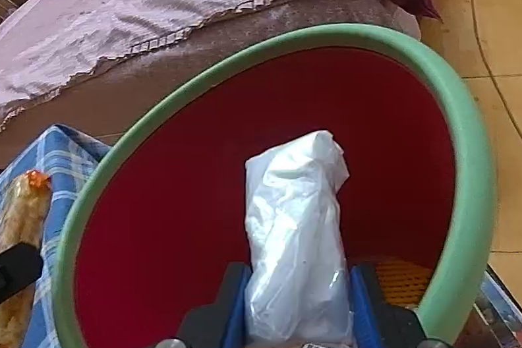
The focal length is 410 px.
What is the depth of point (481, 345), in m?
0.314
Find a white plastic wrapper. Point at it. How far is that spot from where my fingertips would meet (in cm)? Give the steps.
Where the fingertips would meet: pixel (301, 284), depth ≈ 12.9 cm
White plastic wrapper: pixel (298, 286), depth ≈ 11.1 cm
Forward = object depth - fingertip depth = 11.1 - 12.9 = -1.8 cm
Right of the fingertips ≈ -0.1 cm
Down from the fingertips ≈ -0.5 cm
Total distance = sqrt(forward^2 + right^2 + down^2) = sqrt((-1.8)^2 + (-0.1)^2 + (-0.5)^2) = 1.9 cm
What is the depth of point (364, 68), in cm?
22.7
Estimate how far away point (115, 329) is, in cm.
21.3
